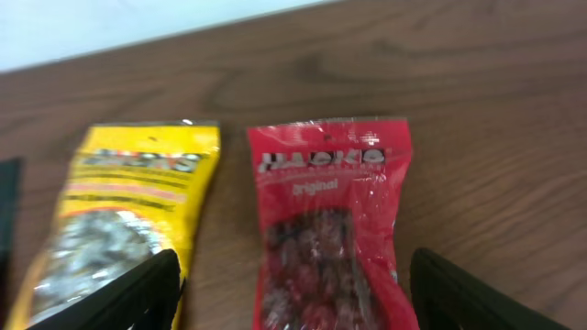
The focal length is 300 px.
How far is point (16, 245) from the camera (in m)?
0.221
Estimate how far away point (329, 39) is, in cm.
28.7
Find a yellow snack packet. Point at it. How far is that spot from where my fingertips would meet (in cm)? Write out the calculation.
Where the fingertips would meet: at (290, 272), depth ≈ 9.5 cm
Yellow snack packet: at (143, 164), depth ≈ 21.3 cm
Ahead = object depth − fingertip depth = 21.3 − 9.5 = 11.8 cm
Right of the fingertips ≈ -10.5 cm
Down from the fingertips ≈ -3.4 cm
Straight-line distance = √(ahead² + right² + down²) = √(11.8² + (-10.5)² + (-3.4)²) = 16.2 cm
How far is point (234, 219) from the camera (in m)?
0.221
